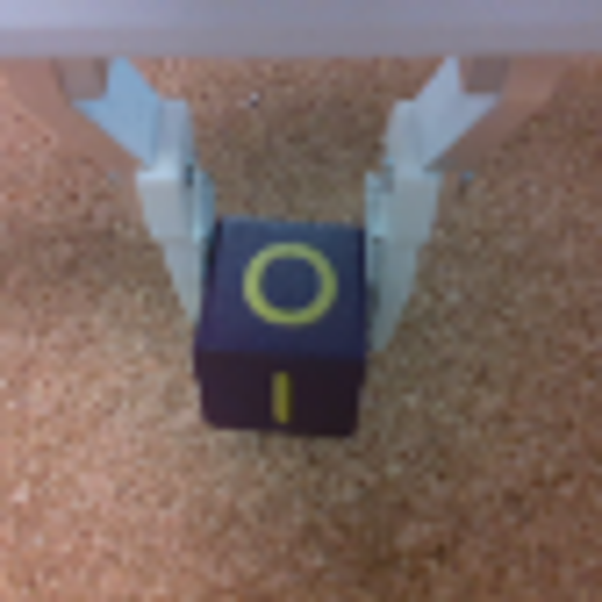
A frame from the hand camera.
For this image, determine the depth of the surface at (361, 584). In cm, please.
Approx. 18.2 cm.
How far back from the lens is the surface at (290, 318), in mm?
Approx. 161 mm.
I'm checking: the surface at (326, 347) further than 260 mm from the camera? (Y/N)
N.
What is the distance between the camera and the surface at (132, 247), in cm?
Approx. 24.9 cm.
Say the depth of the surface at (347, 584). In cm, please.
Approx. 18.2 cm.
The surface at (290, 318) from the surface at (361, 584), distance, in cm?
Approx. 6.9 cm.
